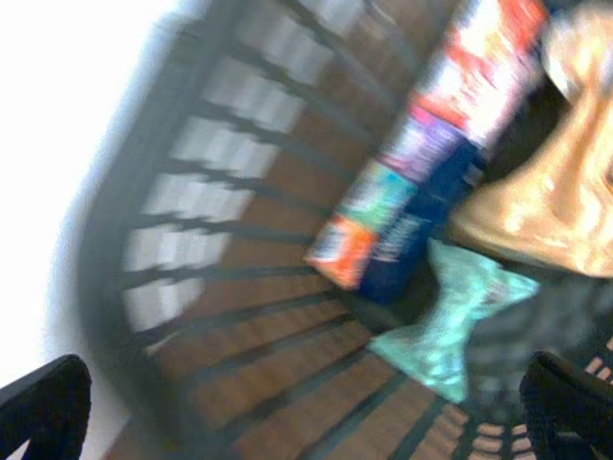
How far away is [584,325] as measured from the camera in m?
0.314

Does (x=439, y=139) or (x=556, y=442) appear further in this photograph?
(x=439, y=139)

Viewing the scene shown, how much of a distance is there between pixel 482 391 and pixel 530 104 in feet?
0.785

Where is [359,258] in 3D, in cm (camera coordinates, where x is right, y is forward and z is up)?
(4.5, 35.3, -2.5)

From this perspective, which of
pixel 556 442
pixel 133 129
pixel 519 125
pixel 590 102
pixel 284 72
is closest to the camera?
pixel 556 442

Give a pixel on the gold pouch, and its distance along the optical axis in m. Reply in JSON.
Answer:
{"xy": [576, 203], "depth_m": 0.285}

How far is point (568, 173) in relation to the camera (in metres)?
0.289

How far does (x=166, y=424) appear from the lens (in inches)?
7.99

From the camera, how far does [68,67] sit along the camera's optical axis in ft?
0.941

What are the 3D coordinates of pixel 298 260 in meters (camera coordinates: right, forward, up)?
(-0.007, 0.365, -0.026)

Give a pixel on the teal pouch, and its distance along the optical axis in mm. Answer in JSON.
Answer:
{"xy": [455, 318], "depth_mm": 346}

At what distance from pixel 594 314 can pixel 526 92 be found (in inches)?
7.08

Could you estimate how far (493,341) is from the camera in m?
0.347

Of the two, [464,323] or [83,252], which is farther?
[464,323]

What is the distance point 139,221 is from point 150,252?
22mm

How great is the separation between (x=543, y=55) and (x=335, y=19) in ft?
0.534

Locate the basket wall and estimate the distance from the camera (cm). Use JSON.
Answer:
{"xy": [167, 256], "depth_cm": 25.9}

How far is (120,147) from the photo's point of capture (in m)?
0.212

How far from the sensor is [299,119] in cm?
27.9

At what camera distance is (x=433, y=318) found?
35.6 centimetres
